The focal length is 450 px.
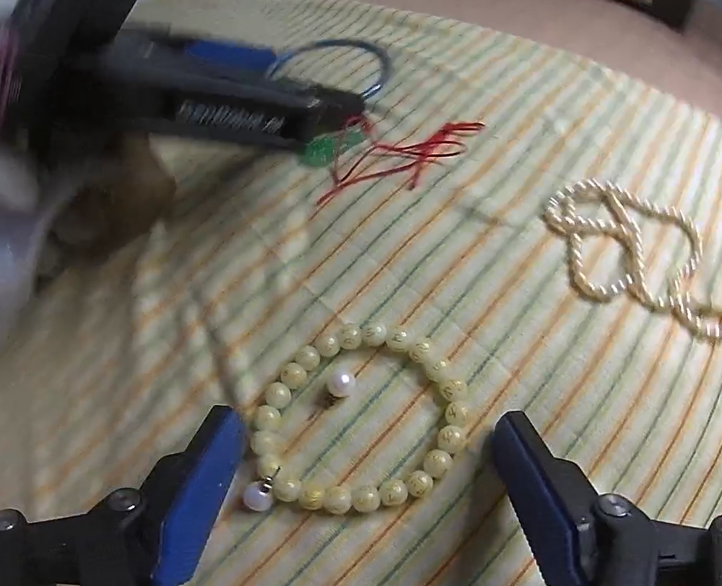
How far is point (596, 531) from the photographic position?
6.5 centimetres

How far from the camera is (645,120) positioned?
0.175 metres

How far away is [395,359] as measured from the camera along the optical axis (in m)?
0.133

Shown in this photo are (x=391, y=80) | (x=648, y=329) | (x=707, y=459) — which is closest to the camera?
(x=707, y=459)

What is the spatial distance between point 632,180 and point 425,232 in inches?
3.74

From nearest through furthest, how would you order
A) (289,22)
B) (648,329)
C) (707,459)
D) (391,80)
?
(707,459) < (648,329) < (391,80) < (289,22)

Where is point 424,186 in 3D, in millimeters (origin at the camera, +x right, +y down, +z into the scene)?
(25, -41, 167)

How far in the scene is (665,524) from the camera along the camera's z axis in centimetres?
6.4

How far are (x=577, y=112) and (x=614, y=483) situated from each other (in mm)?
163

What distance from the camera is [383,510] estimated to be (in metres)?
0.111

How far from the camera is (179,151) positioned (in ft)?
0.647

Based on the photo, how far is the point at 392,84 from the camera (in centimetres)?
20.3

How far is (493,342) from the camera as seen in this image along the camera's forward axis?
5.17 inches

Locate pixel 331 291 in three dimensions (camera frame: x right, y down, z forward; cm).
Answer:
(-1.0, 0.0, 14.8)

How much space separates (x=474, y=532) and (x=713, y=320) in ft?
0.368

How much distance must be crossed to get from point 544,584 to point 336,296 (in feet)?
0.362

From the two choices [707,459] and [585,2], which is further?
[585,2]

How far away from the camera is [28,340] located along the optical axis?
157 millimetres

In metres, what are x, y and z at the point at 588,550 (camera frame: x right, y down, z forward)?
(0.041, 0.046, 0.062)

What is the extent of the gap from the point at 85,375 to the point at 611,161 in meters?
0.232

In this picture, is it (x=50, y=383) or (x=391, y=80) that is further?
(x=391, y=80)

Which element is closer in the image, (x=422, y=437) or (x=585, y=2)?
(x=422, y=437)

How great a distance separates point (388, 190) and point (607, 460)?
0.402 feet
